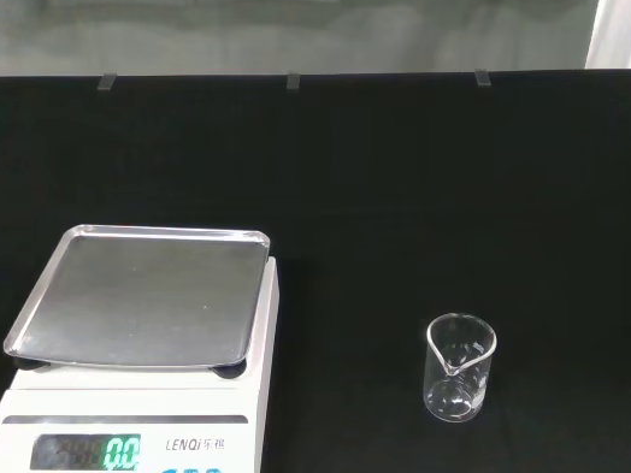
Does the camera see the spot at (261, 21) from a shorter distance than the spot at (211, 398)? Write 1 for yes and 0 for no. 0
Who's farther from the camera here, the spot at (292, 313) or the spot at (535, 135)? The spot at (535, 135) is more distant.
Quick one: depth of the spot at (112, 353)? Somewhere near 56.1 cm.
